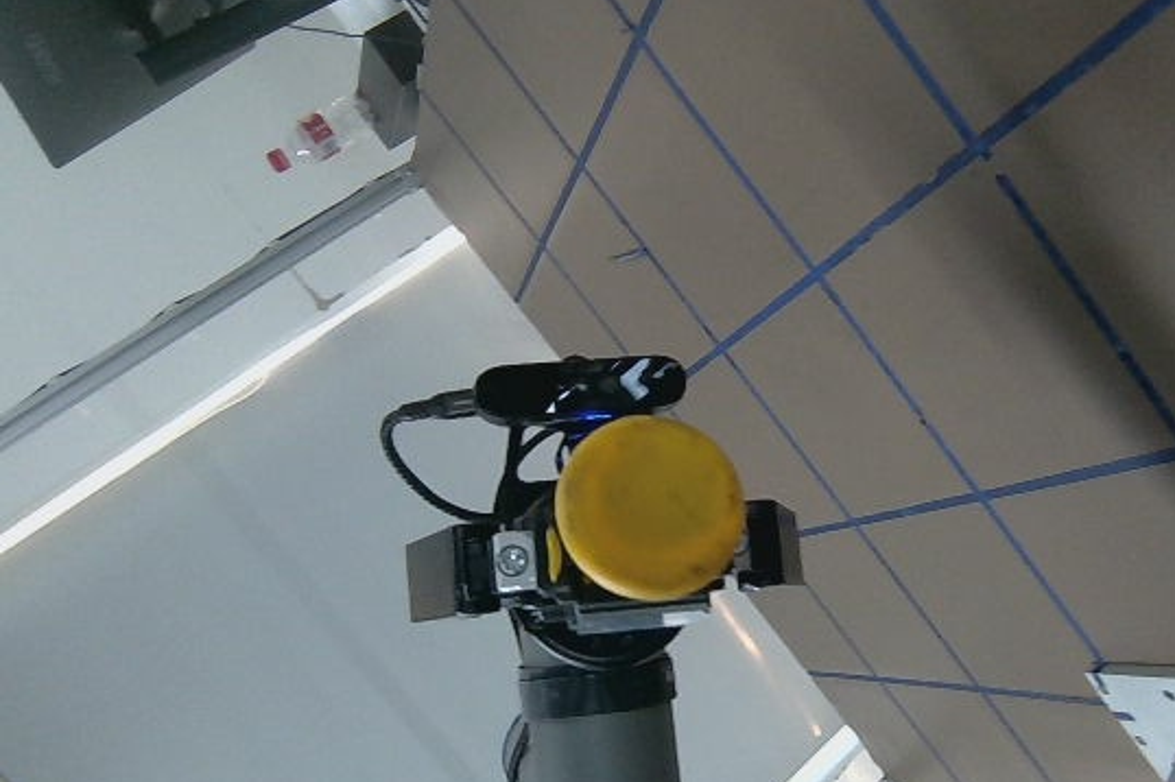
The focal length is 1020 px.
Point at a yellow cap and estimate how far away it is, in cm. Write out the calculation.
Pixel: (647, 503)
Edge pixels: (555, 507), (743, 507)
Apparent size = 743 - 555 = 188 px
Actual size ~ 5.6 cm
Depth = focal length * actual size / apparent size = 1020 * 5.6 / 188 = 30.4 cm
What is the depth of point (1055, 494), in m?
0.796
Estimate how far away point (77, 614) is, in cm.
229.6
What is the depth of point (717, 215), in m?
0.911
